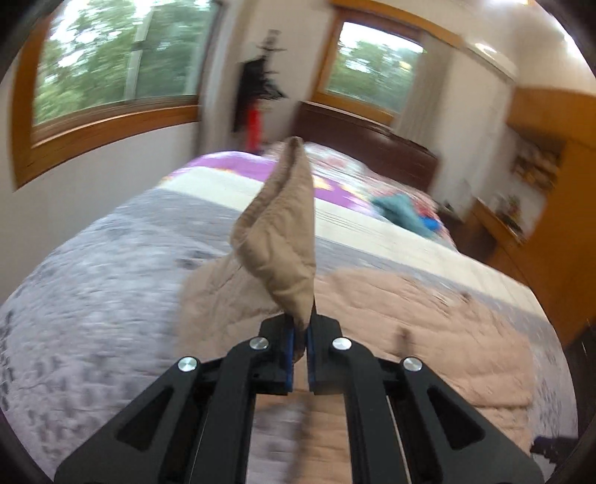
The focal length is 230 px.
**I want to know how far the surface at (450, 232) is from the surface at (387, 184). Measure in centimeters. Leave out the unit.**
120.3

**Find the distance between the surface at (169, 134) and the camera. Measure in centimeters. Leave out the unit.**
119.5

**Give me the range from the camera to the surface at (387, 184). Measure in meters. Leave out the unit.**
2.097

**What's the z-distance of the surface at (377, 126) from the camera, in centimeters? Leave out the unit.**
222.0

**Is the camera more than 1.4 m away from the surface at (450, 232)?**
yes

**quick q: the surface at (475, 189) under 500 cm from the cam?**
yes

